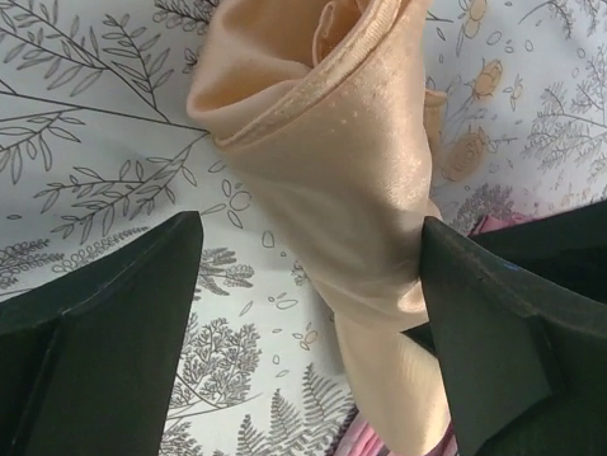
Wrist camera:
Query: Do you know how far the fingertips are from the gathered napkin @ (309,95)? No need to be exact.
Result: 6 cm
